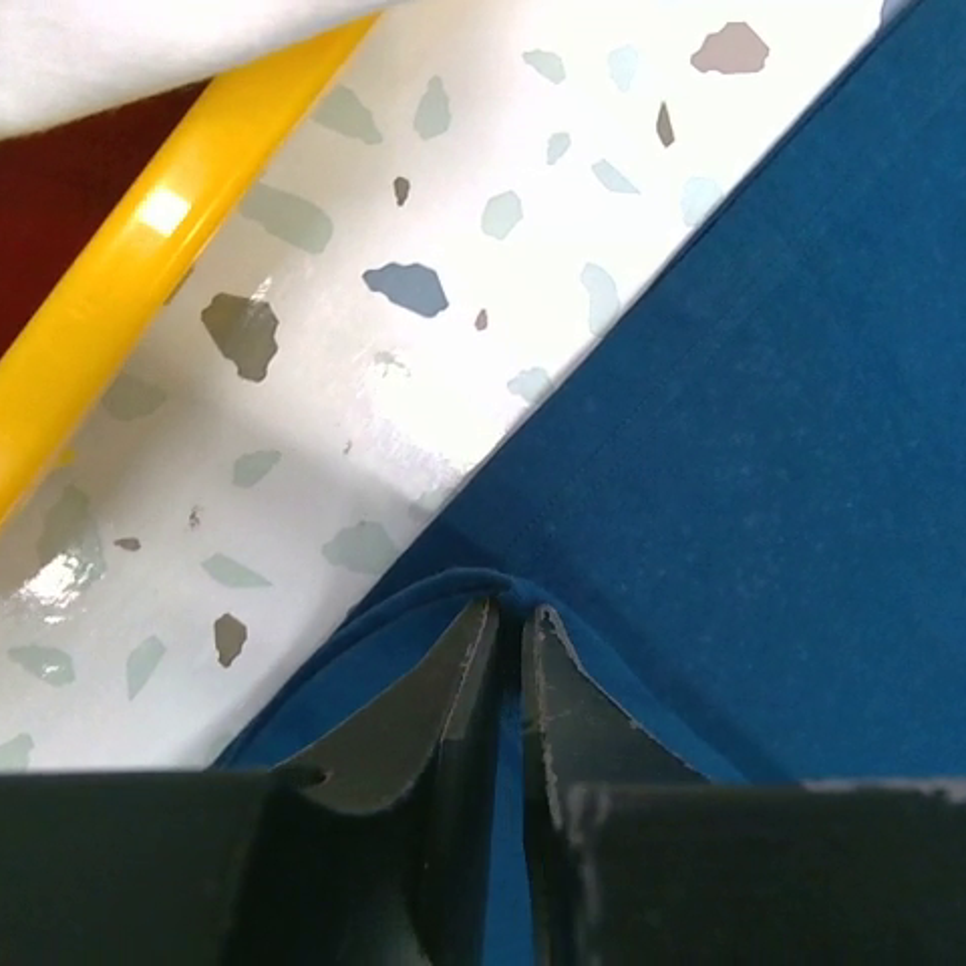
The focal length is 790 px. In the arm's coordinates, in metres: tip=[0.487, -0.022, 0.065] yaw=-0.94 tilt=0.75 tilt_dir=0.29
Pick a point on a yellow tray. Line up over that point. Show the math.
Yellow tray: pixel (39, 393)
Where the gripper would land: (458, 560)
Offset right in the picture ≈ -0.072 m
Offset up in the picture ≈ 0.042 m
Picture right, in the arm's axes = (cos(yaw), sin(yaw)) = (cos(-0.94), sin(-0.94)) = (0.590, -0.808)
Picture up, in the arm's axes = (-sin(yaw), cos(yaw)) = (0.808, 0.590)
Move = offset right × picture right + offset up × picture up = -0.072 × (0.590, -0.808) + 0.042 × (0.808, 0.590) = (-0.009, 0.083) m
Goal = tip + move = (0.487, -0.022) + (-0.009, 0.083) = (0.478, 0.061) m
Length of the move = √((-0.009)² + 0.083²) = 0.083 m
Lined up already (within 0.02 m)? 0.083 ≥ 0.02, so no
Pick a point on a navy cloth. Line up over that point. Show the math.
Navy cloth: pixel (848, 514)
Where the gripper would land: (458, 560)
Offset right in the picture ≈ 0.117 m
Offset up in the picture ≈ 0.005 m
Picture right, in the arm's axes = (cos(yaw), sin(yaw)) = (cos(-0.94), sin(-0.94)) = (0.590, -0.808)
Picture up, in the arm's axes = (-sin(yaw), cos(yaw)) = (0.808, 0.590)
Move = offset right × picture right + offset up × picture up = 0.117 × (0.590, -0.808) + 0.005 × (0.808, 0.590) = (0.073, -0.092) m
Goal = tip + move = (0.487, -0.022) + (0.073, -0.092) = (0.560, -0.114) m
Length of the move = √(0.073² + (-0.092)²) = 0.117 m
Lined up already (within 0.02 m)? 0.117 ≥ 0.02, so no
